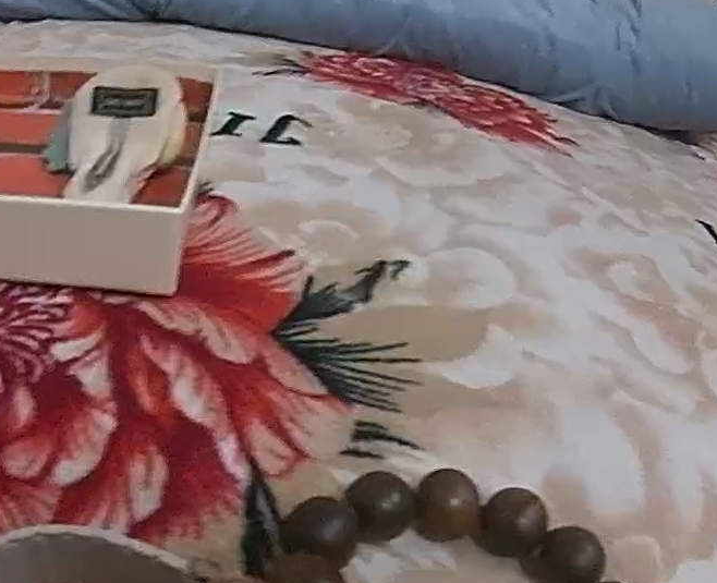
Camera-to-spot at <621, 459> range, in millimetres? Answer in a sentence.
The distance from the camera to the spot at <621, 459> is 213 millimetres.
Does the spot at <570, 252> lie farther from the camera than the spot at <287, 520>? (yes/no)
yes
Where along the depth axis is the spot at <0, 561>, counting from the camera, in millimetres? Answer in a sentence.
The distance between the lens and the spot at <0, 561> is 114 millimetres.
From where this photo was taken, how far away is the spot at <621, 126>, in millimetres? Answer in a sentence.
In camera coordinates, the spot at <621, 126> has a depth of 790 millimetres.
Along the optical axis, what's the offset from the spot at <704, 466> to the spot at <120, 167>, in millimetres? Answer in a sentence.
Behind the spot at <704, 466>, at a greater camera distance, sits the spot at <120, 167>, by 70 millimetres.
How distant is the spot at <287, 520> from the spot at <0, 561>, in millimetres? Answer in a sentence.
The vector from the spot at <0, 561> to the spot at <287, 520> has a length of 72 millimetres.
Please determine how far apart the spot at <621, 459> and the spot at <621, 126> are. Give it in millimetres. Reply in plain English.
Straight-line distance, the spot at <621, 459> to the spot at <621, 126>: 682 millimetres.
